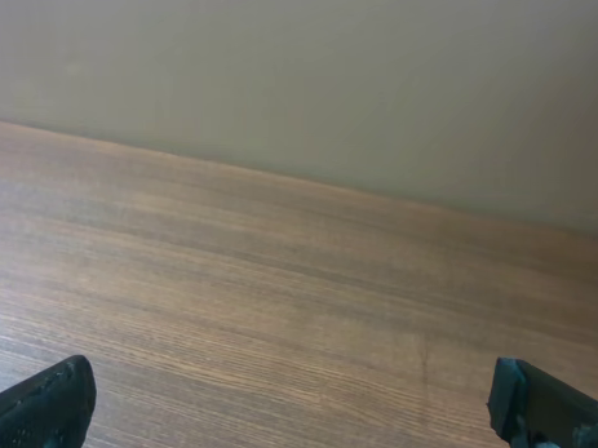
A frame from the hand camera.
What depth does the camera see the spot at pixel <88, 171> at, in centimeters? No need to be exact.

Maybe 55 centimeters.

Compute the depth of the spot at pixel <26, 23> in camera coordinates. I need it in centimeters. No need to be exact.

The spot at pixel <26, 23> sits about 60 centimeters away.

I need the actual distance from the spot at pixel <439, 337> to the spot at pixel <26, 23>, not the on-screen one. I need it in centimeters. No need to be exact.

That's roughly 69 centimeters.

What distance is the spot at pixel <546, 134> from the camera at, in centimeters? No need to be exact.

Its depth is about 55 centimeters.

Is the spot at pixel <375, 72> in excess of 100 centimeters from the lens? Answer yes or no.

no

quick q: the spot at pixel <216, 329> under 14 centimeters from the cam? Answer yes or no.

no

